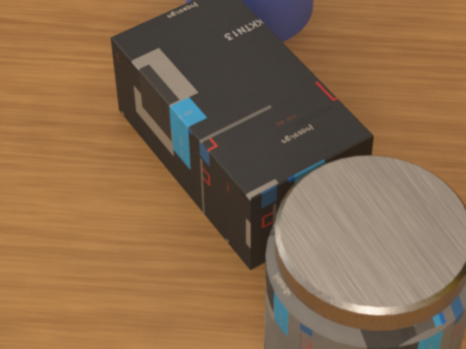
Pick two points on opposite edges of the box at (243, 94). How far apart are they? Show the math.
Physical size ≈ 9.1 cm
Edge pixels: (167, 169), (289, 50)
Size in pixels = sqrt((289 - 167)^2 + (169 - 50)^2) = 170 px
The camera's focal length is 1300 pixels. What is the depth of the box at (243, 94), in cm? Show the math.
Depth = focal length * physical size / size in pixels = 1300 * 9.1 / 170 = 69.6 cm
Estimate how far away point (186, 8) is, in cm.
68.7
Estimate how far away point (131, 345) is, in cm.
62.2
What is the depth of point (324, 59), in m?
0.743
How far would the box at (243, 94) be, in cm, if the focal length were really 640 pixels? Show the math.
Depth = focal length * physical size / size in pixels = 640 * 9.1 / 170 = 34.3 cm
